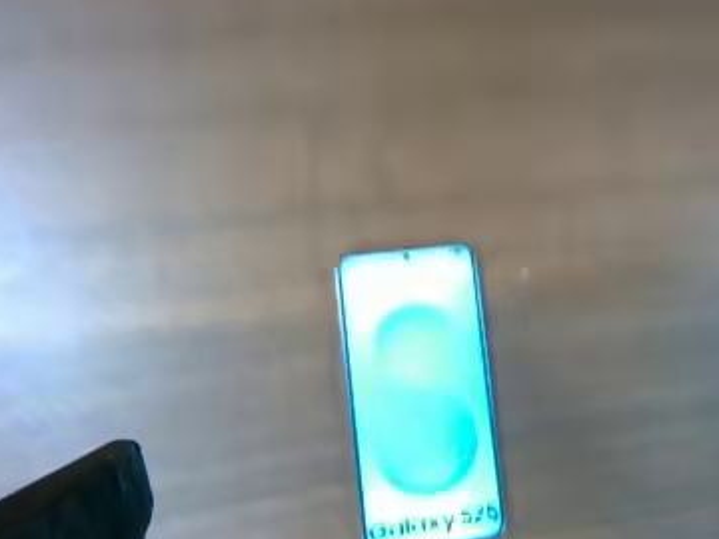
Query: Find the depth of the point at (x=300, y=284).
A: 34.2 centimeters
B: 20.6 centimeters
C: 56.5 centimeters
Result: A: 34.2 centimeters
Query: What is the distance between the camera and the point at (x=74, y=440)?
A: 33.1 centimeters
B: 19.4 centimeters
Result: A: 33.1 centimeters
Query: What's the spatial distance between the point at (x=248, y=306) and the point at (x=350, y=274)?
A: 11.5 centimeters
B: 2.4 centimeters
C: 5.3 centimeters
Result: C: 5.3 centimeters
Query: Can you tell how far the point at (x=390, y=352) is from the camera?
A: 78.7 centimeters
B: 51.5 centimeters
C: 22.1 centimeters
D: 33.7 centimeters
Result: D: 33.7 centimeters
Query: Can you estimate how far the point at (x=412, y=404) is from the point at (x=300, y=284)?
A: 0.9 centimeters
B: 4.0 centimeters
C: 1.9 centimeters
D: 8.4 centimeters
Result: D: 8.4 centimeters
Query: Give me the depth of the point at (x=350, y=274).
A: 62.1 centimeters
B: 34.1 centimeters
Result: B: 34.1 centimeters
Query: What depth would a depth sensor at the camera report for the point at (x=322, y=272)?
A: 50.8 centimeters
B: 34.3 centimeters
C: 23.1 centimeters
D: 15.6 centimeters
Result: B: 34.3 centimeters
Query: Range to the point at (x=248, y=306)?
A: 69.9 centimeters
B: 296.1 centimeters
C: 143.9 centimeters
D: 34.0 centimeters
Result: D: 34.0 centimeters
